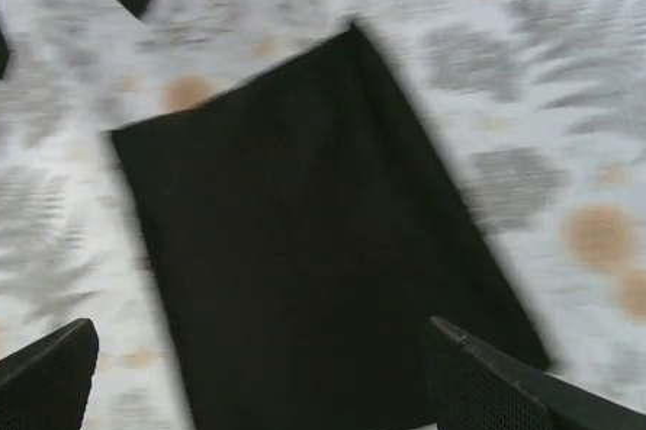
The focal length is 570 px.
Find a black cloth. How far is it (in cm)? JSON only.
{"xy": [309, 230], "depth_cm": 37.6}
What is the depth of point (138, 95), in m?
0.437
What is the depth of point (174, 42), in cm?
43.8
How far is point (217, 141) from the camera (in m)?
0.408
